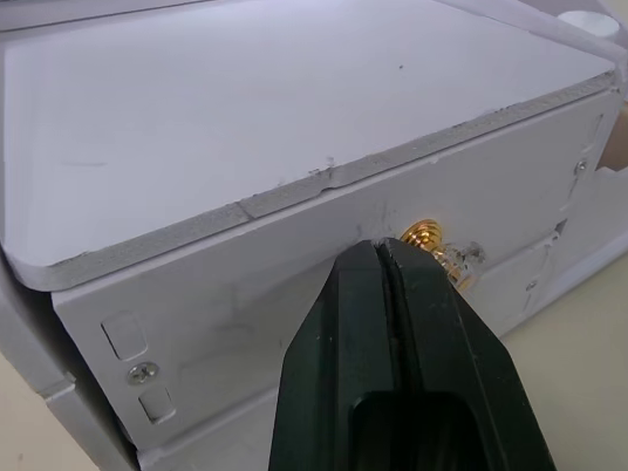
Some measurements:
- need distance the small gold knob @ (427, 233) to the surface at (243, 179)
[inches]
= 1.9
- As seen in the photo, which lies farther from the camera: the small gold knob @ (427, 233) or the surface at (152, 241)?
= small gold knob @ (427, 233)
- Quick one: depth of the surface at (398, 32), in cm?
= 14.7
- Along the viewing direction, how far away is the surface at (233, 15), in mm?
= 165
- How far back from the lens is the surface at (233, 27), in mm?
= 155
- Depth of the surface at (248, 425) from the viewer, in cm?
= 11.9
